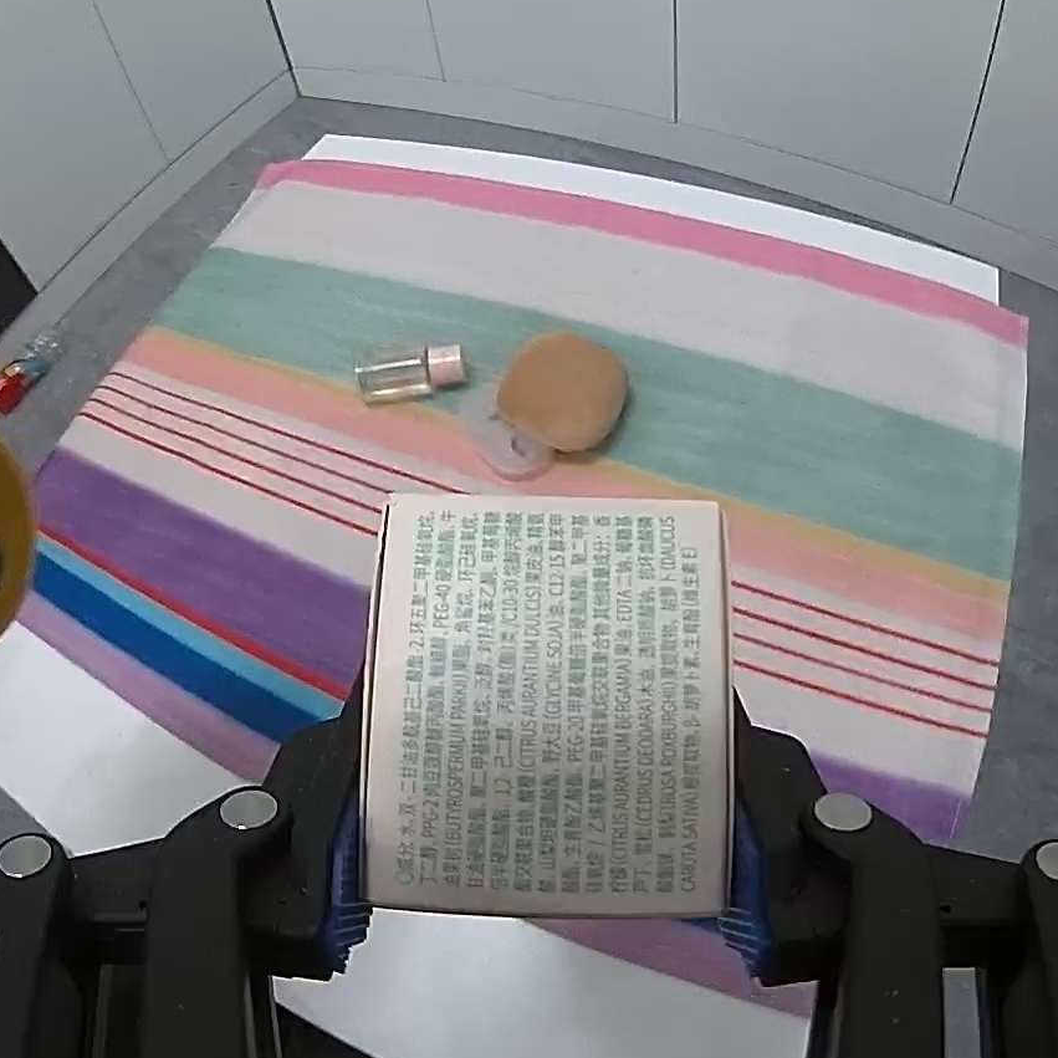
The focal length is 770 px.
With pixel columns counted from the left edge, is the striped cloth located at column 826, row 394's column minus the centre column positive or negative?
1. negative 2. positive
2
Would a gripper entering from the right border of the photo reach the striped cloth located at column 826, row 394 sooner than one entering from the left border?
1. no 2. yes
2
